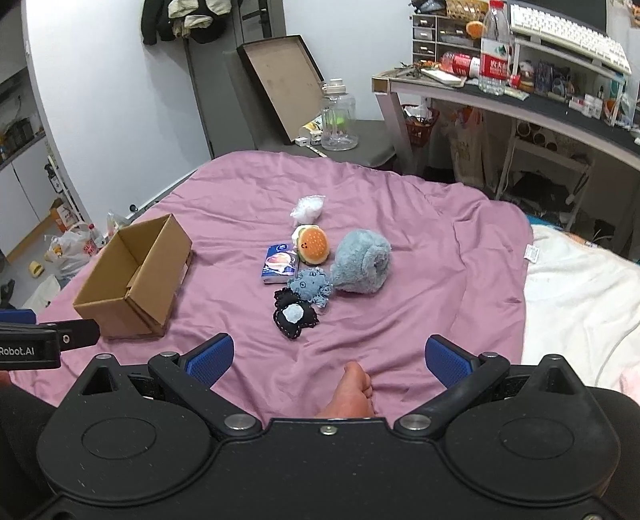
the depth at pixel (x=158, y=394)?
3.0in
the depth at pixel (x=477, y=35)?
22.6in
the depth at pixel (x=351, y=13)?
32.9in
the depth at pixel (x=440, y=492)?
1.4in
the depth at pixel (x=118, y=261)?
19.0in
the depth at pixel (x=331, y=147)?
34.9in
